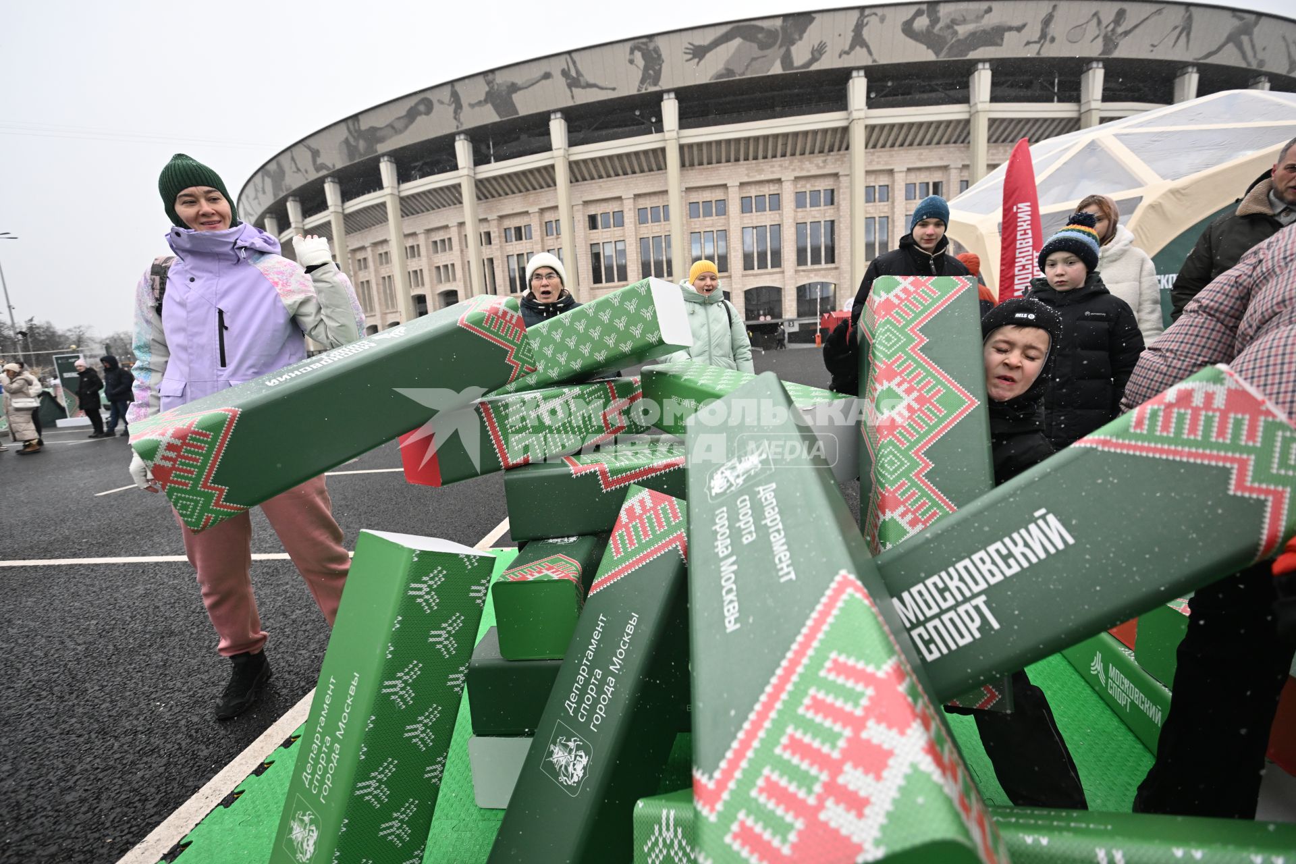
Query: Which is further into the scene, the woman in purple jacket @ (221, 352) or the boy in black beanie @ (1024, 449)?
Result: The woman in purple jacket.
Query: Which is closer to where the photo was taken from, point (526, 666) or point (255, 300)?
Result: Point (526, 666).
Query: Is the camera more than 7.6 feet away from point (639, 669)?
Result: No.
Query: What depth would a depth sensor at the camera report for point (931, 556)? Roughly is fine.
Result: 3 feet.
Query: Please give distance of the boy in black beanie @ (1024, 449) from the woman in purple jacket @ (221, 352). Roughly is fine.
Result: 6 feet.
